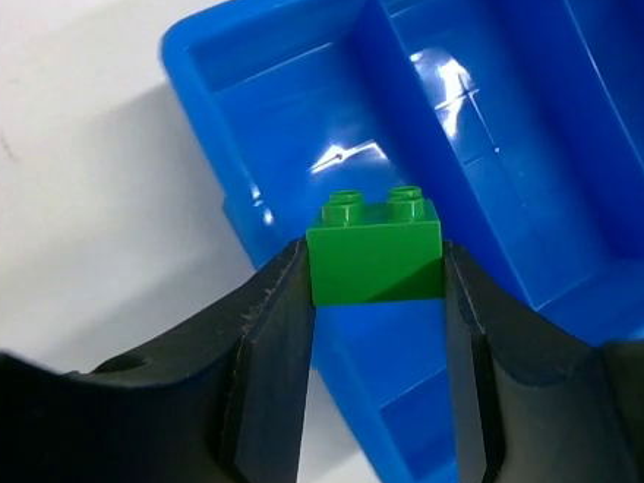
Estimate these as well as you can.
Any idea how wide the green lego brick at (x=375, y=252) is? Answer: 3.2 cm.
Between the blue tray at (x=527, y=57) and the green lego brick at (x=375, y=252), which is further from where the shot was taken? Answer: The blue tray.
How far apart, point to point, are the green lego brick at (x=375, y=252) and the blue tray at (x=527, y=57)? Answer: 20.9 cm.
